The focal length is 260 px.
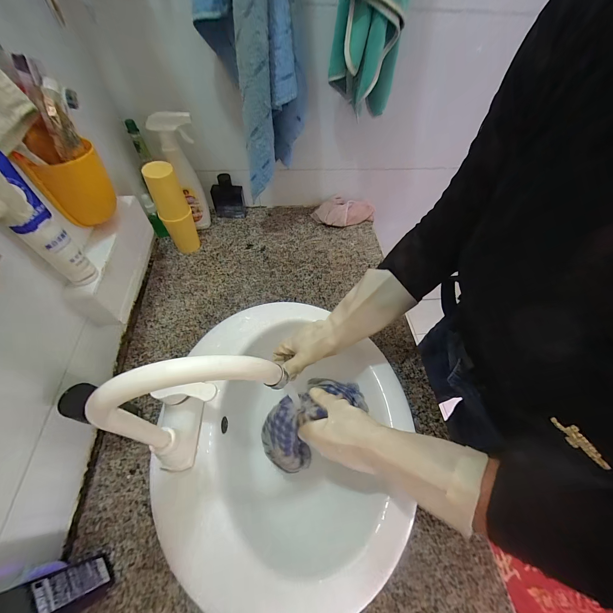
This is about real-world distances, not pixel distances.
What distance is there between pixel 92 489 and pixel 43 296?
30.2cm

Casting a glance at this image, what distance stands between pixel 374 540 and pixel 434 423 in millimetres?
211

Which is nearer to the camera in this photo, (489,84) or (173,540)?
(173,540)

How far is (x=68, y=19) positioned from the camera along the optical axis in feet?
1.525

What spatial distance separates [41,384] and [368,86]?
0.714 metres

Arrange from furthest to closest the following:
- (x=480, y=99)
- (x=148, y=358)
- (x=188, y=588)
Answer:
1. (x=480, y=99)
2. (x=148, y=358)
3. (x=188, y=588)

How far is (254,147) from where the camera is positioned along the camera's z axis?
0.526 meters

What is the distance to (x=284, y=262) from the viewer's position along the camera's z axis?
683mm

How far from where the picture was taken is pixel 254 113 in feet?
1.598

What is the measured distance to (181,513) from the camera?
0.384 metres

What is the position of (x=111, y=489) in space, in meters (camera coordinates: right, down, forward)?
(-0.300, 0.283, 0.406)

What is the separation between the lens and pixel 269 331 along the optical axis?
563 mm

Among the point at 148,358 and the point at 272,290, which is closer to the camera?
the point at 148,358

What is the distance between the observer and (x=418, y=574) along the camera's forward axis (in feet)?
1.218

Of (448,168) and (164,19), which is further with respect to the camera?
(448,168)

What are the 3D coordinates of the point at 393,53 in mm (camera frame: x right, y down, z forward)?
(157, -459, 477)

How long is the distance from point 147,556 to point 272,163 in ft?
2.288

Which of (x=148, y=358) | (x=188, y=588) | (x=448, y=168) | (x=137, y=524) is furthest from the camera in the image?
(x=448, y=168)

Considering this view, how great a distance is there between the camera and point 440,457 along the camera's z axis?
11.51 inches

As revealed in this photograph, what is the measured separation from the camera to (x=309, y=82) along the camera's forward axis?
55.7 centimetres

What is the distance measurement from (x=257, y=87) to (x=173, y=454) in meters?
0.600

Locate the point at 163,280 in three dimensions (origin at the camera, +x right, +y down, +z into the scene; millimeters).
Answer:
(-345, -63, 634)

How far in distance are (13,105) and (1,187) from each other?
13.4cm
